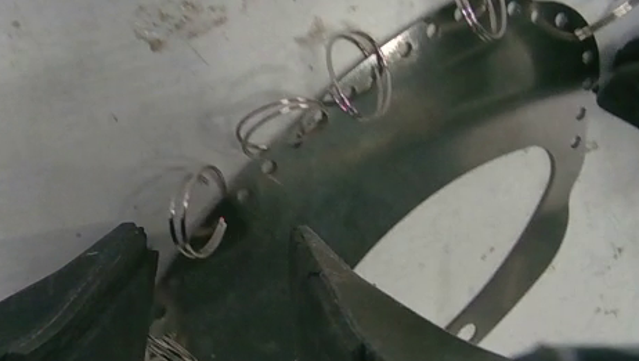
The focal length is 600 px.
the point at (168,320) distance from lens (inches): 6
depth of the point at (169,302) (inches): 6
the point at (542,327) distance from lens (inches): 9
